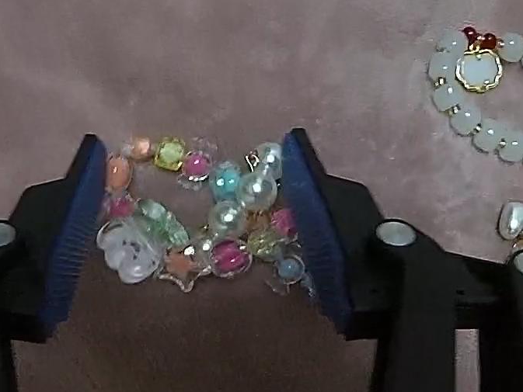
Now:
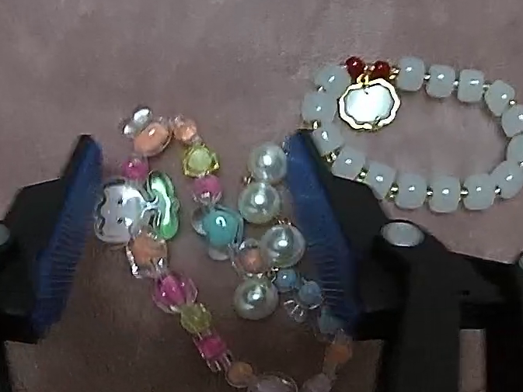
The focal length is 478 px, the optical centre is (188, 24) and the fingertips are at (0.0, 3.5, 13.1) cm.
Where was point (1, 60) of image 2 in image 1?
[144, 2]
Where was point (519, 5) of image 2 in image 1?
out of view
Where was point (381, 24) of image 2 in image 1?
[489, 1]
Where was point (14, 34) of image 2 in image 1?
out of view
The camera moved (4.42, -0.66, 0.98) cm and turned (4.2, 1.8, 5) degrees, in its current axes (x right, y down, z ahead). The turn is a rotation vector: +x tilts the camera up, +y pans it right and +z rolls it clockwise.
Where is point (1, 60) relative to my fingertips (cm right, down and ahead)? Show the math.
Match in image 1: (144, 2)
Lens distortion: too large to triangulate
Depth by eye ≈ 15.7 cm
Right of the camera ≈ -6.5 cm
Down from the camera ≈ 1.3 cm
Offset = (right, down, depth) - fingertips = (-6.5, 1.3, 15.7) - (0.0, 3.5, 13.1) = (-6.5, -2.2, 2.6) cm
Is that point where the fingertips would close? no
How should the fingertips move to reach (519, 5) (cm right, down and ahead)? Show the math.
Match in image 1: out of view, so can't triangulate
Depth by eye ≈ 13.6 cm
Right of the camera ≈ 11.4 cm
Down from the camera ≈ -0.7 cm
Offset = (right, down, depth) - fingertips = (11.4, -0.7, 13.6) - (0.0, 3.5, 13.1) = (11.4, -4.2, 0.5) cm
Is that point where the fingertips would close? no
